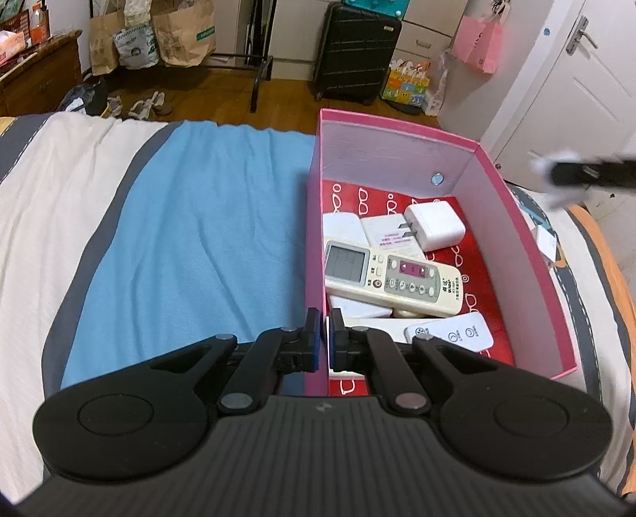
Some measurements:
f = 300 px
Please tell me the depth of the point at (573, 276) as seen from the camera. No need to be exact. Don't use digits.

thirty-eight centimetres

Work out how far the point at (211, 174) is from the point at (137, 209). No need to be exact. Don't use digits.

ten centimetres

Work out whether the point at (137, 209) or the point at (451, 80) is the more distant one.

the point at (451, 80)

